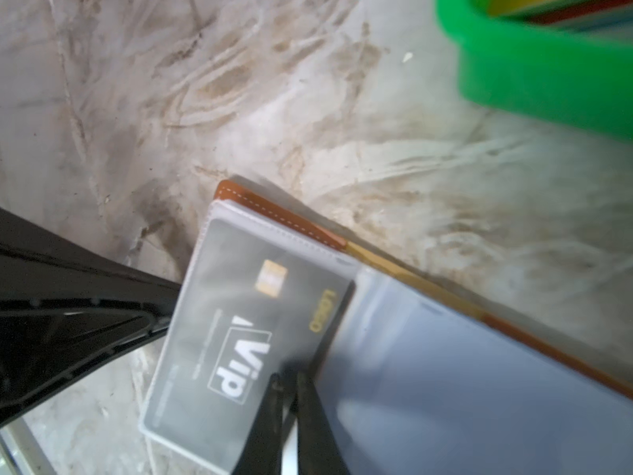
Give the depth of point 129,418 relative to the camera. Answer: Estimated at 12.9cm.
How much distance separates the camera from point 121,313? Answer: 9.1cm, roughly.
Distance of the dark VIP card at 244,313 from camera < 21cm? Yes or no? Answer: yes
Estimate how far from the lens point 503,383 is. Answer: 8.1cm.
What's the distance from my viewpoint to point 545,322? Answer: I'd say 8.2cm.
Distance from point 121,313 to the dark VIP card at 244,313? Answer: Around 4.6cm.
